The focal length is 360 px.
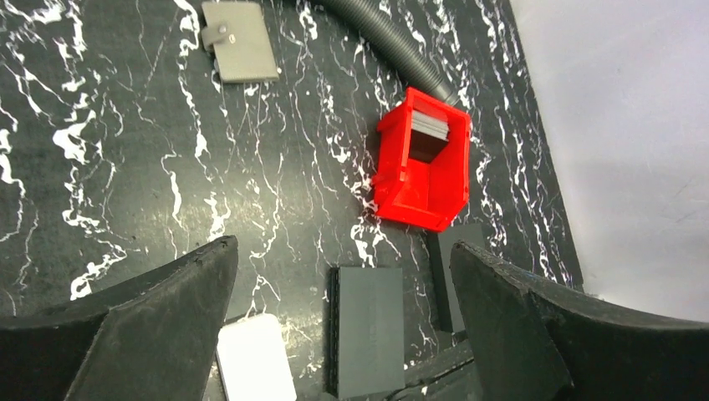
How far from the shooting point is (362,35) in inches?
22.67

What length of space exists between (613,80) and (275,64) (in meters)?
0.645

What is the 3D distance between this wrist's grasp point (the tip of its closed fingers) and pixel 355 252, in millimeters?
359

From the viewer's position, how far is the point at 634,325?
6.0cm

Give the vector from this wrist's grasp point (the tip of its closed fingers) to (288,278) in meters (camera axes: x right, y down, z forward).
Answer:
(-0.072, 0.076, 0.303)

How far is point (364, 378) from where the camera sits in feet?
1.479

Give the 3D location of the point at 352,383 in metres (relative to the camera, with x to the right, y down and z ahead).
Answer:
(0.005, 0.221, 0.442)

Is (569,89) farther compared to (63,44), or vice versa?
(569,89)

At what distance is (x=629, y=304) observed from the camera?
28.60 inches

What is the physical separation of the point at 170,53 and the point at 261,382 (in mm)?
396

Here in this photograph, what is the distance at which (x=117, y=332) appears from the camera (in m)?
0.073

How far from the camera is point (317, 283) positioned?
0.469 meters

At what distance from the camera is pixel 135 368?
79 millimetres

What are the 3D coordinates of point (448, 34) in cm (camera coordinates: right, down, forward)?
(19.2, -32.4, 68.8)

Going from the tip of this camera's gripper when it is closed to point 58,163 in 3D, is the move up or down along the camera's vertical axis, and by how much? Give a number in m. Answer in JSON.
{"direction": "up", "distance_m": 0.058}

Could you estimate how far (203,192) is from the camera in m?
0.420

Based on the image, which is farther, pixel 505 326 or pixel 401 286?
pixel 401 286

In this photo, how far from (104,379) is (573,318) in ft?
0.304

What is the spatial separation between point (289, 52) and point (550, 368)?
516mm

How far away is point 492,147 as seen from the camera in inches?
27.22

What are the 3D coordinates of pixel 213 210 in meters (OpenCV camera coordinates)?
(-0.157, 0.007, 0.422)

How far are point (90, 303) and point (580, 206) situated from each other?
891 mm

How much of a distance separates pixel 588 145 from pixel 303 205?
24.79 inches

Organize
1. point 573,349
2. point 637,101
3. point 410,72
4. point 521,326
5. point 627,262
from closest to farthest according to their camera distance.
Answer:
point 573,349, point 521,326, point 410,72, point 637,101, point 627,262

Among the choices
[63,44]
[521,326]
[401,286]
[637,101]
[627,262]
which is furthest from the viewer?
[627,262]

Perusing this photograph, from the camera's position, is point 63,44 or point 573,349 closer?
point 573,349

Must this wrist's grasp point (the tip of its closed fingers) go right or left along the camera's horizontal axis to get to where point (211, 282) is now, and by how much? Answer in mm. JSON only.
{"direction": "left", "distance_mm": 44}
